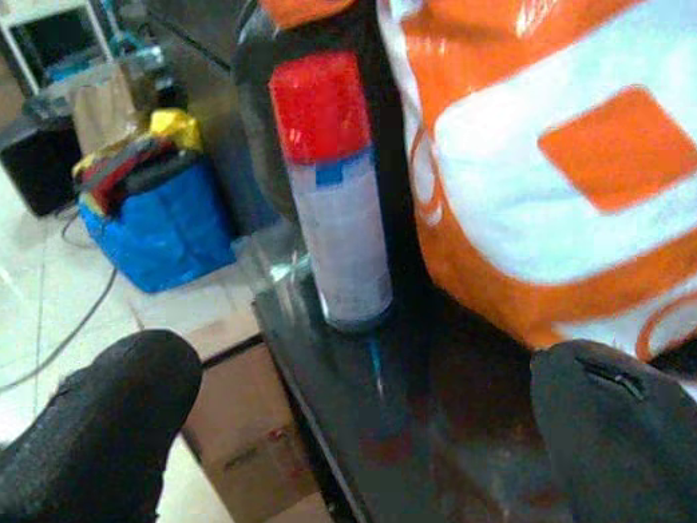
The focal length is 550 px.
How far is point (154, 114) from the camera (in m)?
1.387
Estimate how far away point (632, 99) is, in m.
0.246
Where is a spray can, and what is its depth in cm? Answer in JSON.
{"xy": [333, 187], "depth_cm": 35.3}
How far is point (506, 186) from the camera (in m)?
0.280
